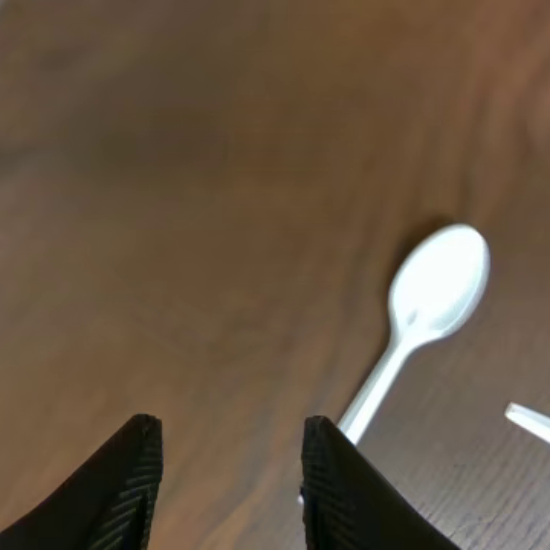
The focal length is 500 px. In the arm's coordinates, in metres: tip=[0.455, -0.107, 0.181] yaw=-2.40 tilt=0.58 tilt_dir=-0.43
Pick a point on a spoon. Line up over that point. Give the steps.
Spoon: pixel (442, 275)
Going straight down, the gripper lands at: (313, 368)
Gap right in the image ~ 0.067 m
Gap up in the image ~ 0.050 m
Image right, in the arm's axes = (cos(yaw), sin(yaw)) = (cos(-2.40), sin(-2.40)) = (-0.737, -0.675)
Image up, in the arm's axes = (-sin(yaw), cos(yaw)) = (0.675, -0.737)
Move = gap right * image right + gap up * image up = 0.067 * (-0.737, -0.675) + 0.050 * (0.675, -0.737) = (-0.016, -0.082) m
New position = tip + move = (0.455, -0.107) + (-0.016, -0.082) = (0.439, -0.189) m
Distance to move = sqrt((-0.016)**2 + (-0.082)**2) = 0.084 m
Lined up before the move (within 0.02 m)? 0.084 >= 0.02, so no
